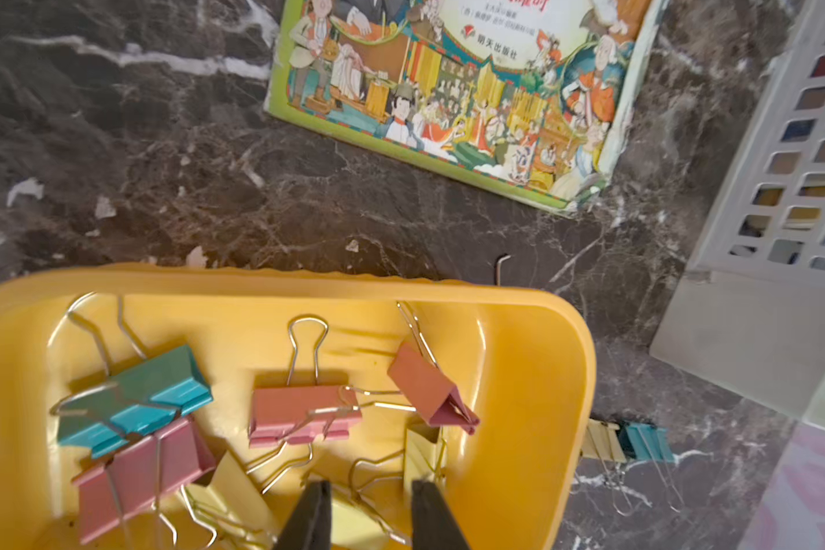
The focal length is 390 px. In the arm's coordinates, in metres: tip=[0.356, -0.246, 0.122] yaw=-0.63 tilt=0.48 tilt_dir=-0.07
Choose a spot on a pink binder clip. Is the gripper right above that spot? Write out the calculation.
Pink binder clip: at (297, 414)
Where the gripper would land: (285, 348)
Offset right in the picture ≈ 0.001 m
Offset up in the picture ≈ -0.025 m
Picture right, in the arm's axes = (cos(yaw), sin(yaw)) = (cos(-0.63), sin(-0.63)) = (0.808, -0.589)
Picture up, in the arm's axes = (-sin(yaw), cos(yaw)) = (0.589, 0.808)
Move = offset right × picture right + offset up × picture up = 0.001 × (0.808, -0.589) + (-0.025) × (0.589, 0.808) = (-0.014, -0.021) m
Target = tip + move = (0.356, -0.246) + (-0.014, -0.021) = (0.342, -0.267) m
Distance to move = √((-0.014)² + (-0.021)²) = 0.025 m
Lined up (within 0.02 m)? 0.025 ≥ 0.02, so no
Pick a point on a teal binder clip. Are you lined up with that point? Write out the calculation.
Teal binder clip: at (154, 392)
Where the gripper would land: (285, 348)
Offset right in the picture ≈ -0.055 m
Offset up in the picture ≈ -0.003 m
Picture right, in the arm's axes = (cos(yaw), sin(yaw)) = (cos(-0.63), sin(-0.63)) = (0.808, -0.589)
Picture up, in the arm's axes = (-sin(yaw), cos(yaw)) = (0.589, 0.808)
Move = offset right × picture right + offset up × picture up = -0.055 × (0.808, -0.589) + (-0.003) × (0.589, 0.808) = (-0.046, 0.030) m
Target = tip + move = (0.356, -0.246) + (-0.046, 0.030) = (0.310, -0.216) m
Distance to move = √((-0.046)² + 0.030²) = 0.055 m
Lined up (within 0.02 m)? 0.055 ≥ 0.02, so no
